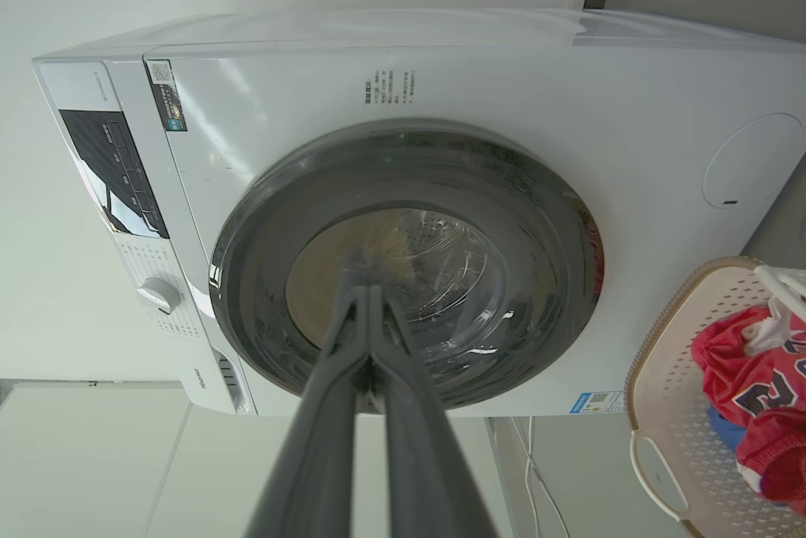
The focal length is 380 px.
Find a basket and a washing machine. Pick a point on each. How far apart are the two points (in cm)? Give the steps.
Basket: at (742, 528), depth ≈ 40.3 cm
Washing machine: at (434, 125), depth ≈ 34.8 cm
Gap across the image ≈ 55.9 cm
Depth gap = 40.3 - 34.8 = 5.5 cm
Straight-line distance = √(gap across the image² + depth gap²) = √(55.9² + 5.5²) = 56.2 cm
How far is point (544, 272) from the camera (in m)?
0.445
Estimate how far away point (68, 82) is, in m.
0.363
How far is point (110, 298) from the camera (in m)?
1.420
